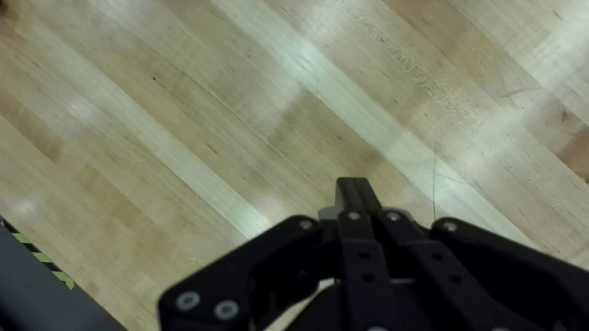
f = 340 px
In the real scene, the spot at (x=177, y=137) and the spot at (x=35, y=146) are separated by 15.2 cm, point to point.
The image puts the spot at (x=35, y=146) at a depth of 32.4 cm.
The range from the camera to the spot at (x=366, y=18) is 24.1 cm.
